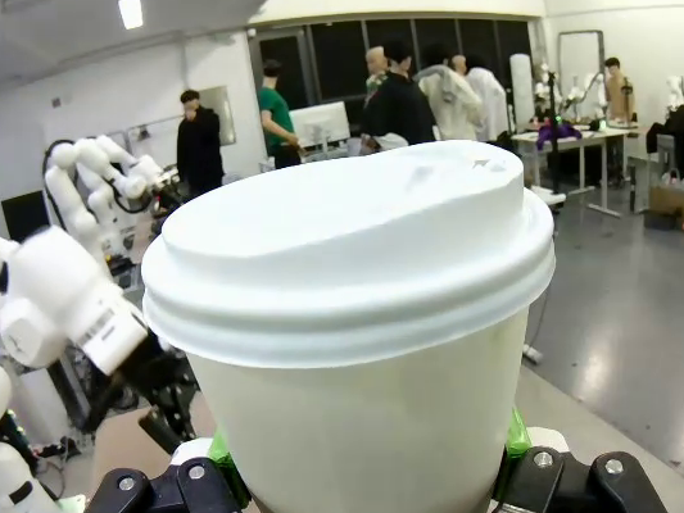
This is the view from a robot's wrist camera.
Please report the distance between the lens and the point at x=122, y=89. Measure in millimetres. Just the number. 5546
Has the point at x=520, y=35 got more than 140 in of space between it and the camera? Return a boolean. True
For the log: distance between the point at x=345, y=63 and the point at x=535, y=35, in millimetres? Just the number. 3591
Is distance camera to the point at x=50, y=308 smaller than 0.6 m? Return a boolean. True
